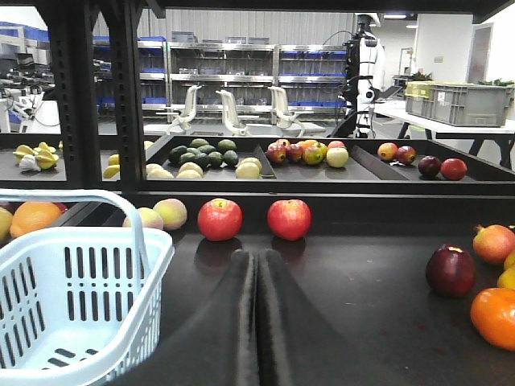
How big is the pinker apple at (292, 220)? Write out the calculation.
Actual size ≈ 9.5 cm
Opposite edges: (267, 220), (311, 220)
Size in pixels = 311 − 267 = 44 px
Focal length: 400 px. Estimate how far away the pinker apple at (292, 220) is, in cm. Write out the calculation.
Distance from the camera = focal length × actual size ÷ size in pixels = 400 × 9.5 ÷ 44 = 86.4 cm
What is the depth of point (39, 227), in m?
0.808
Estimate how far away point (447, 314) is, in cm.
62.0
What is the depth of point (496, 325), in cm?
52.4
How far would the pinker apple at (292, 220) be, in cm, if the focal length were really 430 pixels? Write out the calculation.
Distance from the camera = focal length × actual size ÷ size in pixels = 430 × 9.5 ÷ 44 = 92.8 cm
